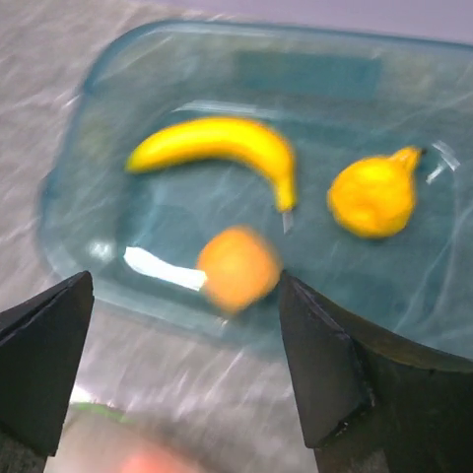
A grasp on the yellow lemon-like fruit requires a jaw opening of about 6.2 cm.
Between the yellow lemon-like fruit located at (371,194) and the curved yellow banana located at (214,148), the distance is 14.0 cm.
